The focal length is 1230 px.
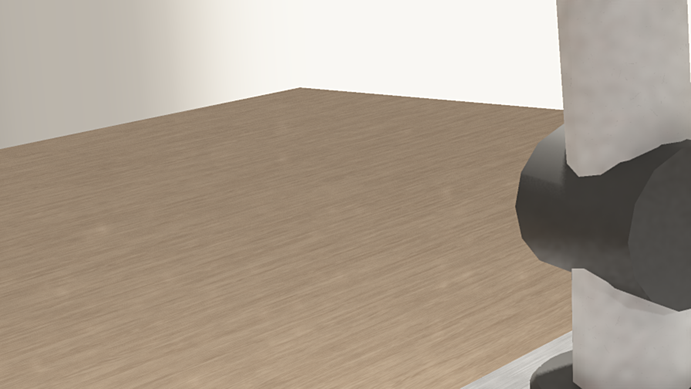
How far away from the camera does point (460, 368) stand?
2586mm

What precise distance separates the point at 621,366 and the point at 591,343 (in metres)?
0.021

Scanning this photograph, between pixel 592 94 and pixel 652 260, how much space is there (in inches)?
3.69

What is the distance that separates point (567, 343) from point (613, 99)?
0.279 m

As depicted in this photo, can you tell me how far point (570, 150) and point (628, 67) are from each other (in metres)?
0.063

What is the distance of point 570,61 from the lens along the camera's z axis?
2.195 ft

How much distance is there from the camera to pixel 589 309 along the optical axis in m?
0.699

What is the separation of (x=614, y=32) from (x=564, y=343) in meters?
0.309

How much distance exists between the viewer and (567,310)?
2903 mm

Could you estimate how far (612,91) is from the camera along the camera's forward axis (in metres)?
0.656

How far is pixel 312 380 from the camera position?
2564mm

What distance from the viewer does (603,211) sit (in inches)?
26.01

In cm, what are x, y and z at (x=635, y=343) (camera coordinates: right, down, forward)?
(16.1, 8.3, 68.8)

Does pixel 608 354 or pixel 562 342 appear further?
pixel 562 342

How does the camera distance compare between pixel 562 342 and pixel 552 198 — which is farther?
pixel 562 342

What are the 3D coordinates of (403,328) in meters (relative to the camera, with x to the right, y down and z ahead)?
(0.134, 0.309, 2.846)

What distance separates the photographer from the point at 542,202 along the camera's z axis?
2.316 feet

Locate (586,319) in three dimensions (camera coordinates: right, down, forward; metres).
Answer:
(0.137, 0.071, 0.702)

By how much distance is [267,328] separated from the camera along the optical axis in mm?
2897

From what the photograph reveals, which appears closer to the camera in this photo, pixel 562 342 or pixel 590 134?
pixel 590 134

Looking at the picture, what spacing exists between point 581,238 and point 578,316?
0.055 metres
